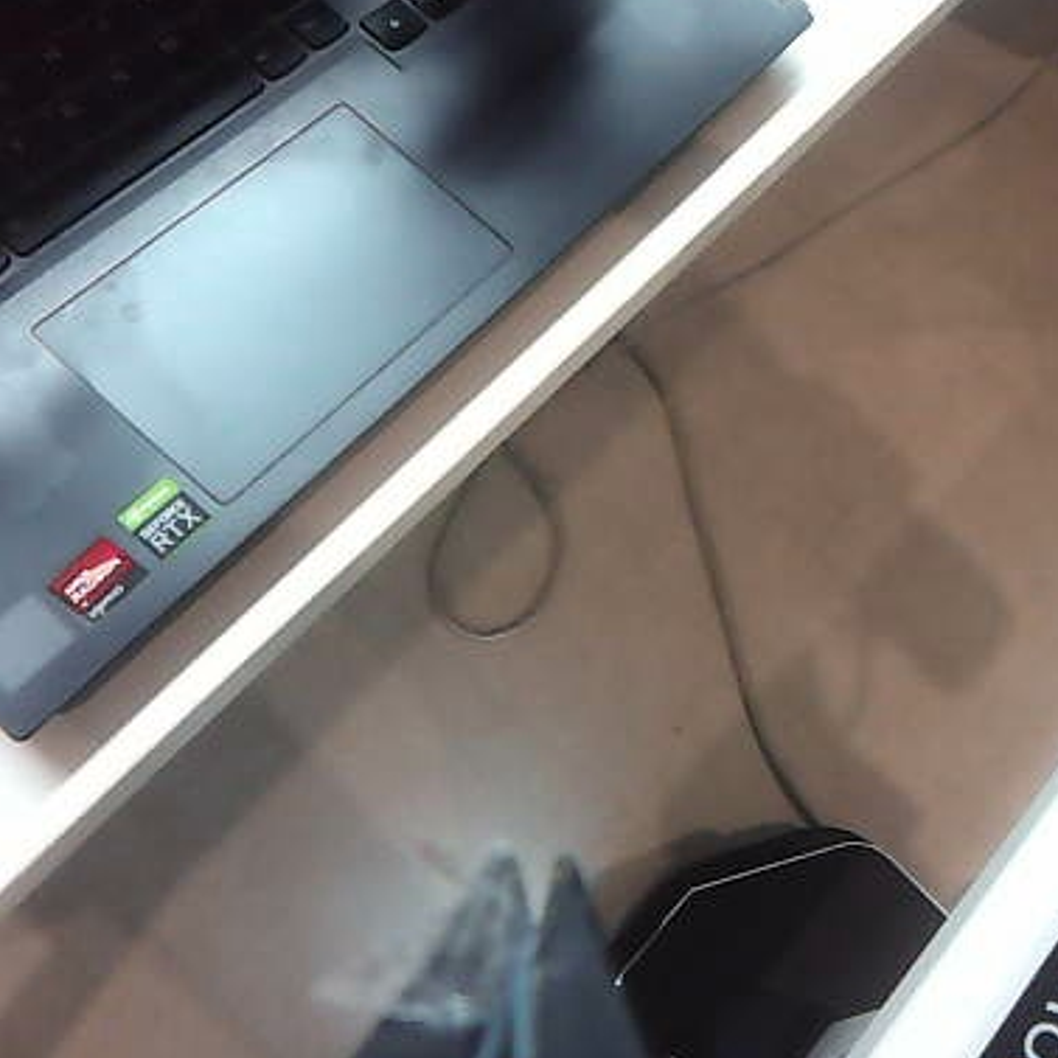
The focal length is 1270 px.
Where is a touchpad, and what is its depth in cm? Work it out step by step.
Pixel: (248, 321)
Opposite edges: (129, 418), (414, 168)
Size in the image = sqrt((414 - 129)**2 + (418 - 168)**2) = 379 px
True size ~ 11.8 cm
Distance from the camera = focal length * true size / size in the image = 1270 * 11.8 / 379 = 39.5 cm
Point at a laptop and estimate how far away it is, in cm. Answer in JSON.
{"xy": [161, 108], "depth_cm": 40.0}
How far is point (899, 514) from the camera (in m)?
1.250
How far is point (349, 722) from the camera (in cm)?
106.0
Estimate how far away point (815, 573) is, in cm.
120.5
